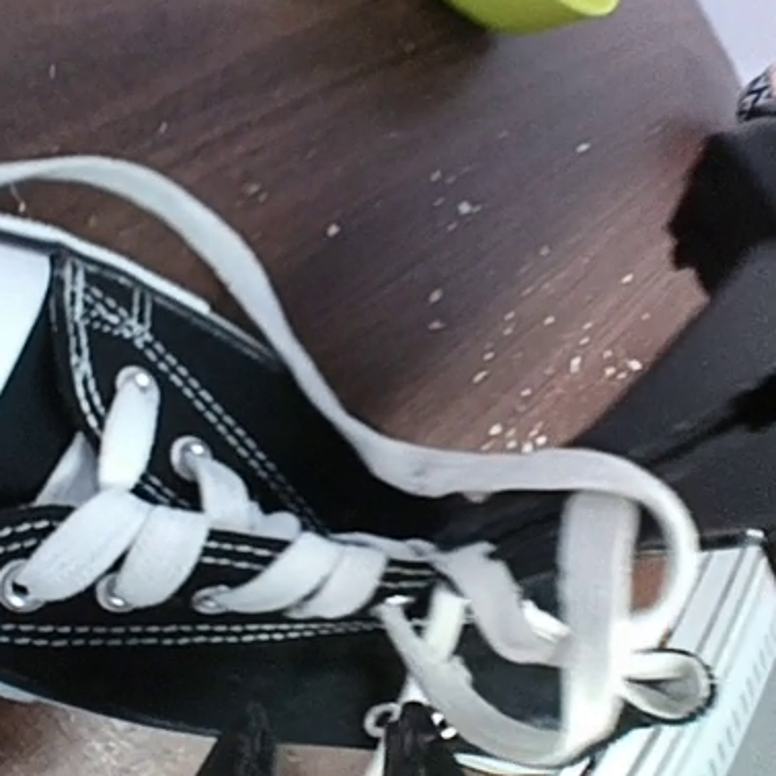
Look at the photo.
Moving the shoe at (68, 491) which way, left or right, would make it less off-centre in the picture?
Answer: Right.
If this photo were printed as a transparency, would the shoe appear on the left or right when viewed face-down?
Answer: Right.
